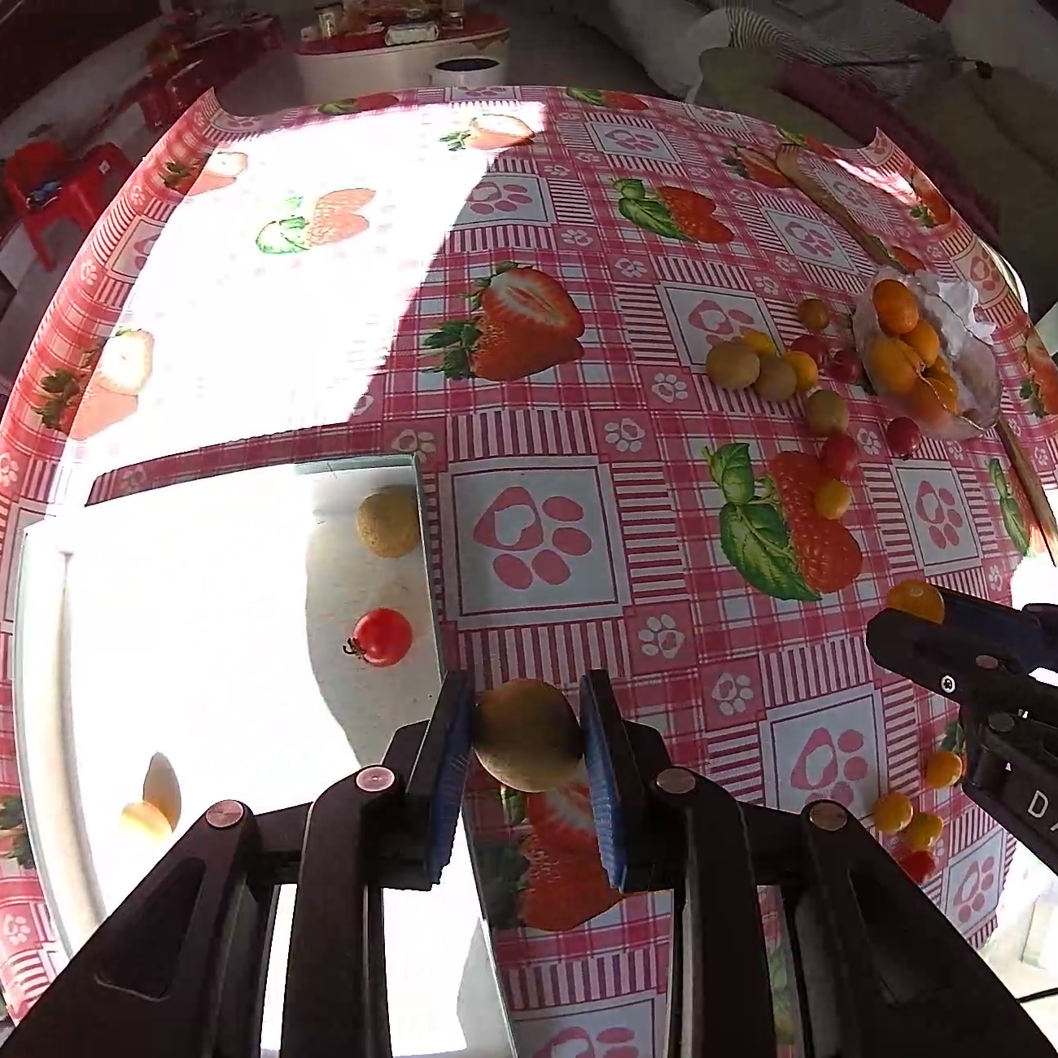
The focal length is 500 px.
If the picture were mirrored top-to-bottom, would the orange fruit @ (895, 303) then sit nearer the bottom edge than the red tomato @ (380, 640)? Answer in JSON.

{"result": "yes"}

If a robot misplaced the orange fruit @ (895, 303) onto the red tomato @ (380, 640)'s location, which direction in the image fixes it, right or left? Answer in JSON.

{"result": "right"}

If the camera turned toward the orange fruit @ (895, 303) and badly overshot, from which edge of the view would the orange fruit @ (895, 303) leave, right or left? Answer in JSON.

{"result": "left"}

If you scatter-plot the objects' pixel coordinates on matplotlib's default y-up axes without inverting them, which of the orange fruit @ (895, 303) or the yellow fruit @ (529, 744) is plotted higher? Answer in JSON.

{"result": "the yellow fruit"}

